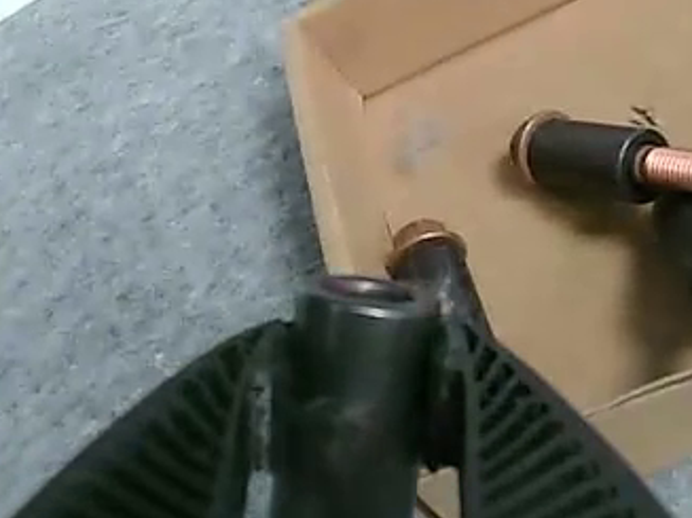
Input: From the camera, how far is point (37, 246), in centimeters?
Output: 32.9 cm
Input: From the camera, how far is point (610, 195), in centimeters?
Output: 22.2 cm
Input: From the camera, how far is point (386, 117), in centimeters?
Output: 29.1 cm
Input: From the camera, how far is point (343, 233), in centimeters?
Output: 21.7 cm
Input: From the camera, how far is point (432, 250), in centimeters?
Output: 23.0 cm
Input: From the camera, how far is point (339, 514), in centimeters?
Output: 11.5 cm
